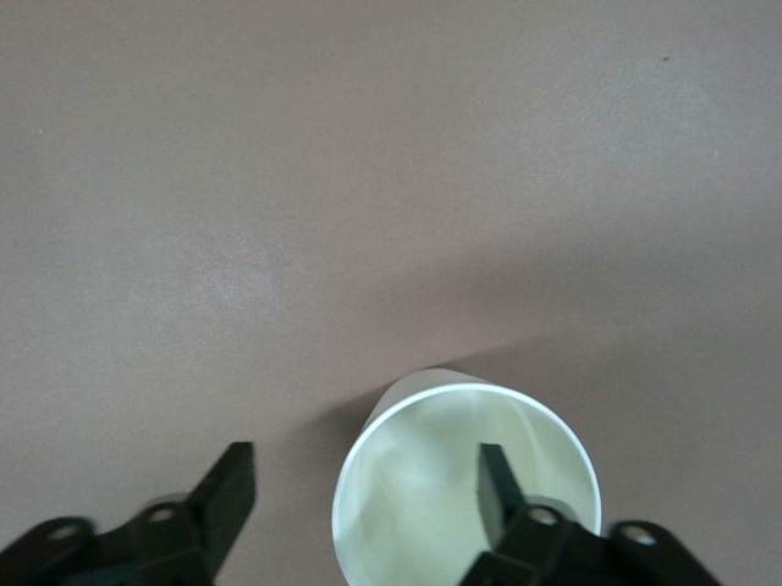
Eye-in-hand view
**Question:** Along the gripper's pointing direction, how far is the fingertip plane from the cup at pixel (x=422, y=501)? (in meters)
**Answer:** 0.039 metres

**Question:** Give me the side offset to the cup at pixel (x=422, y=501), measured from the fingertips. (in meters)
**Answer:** Right: 0.022 metres

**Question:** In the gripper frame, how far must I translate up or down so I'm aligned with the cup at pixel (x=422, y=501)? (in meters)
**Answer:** Down: 0.030 metres

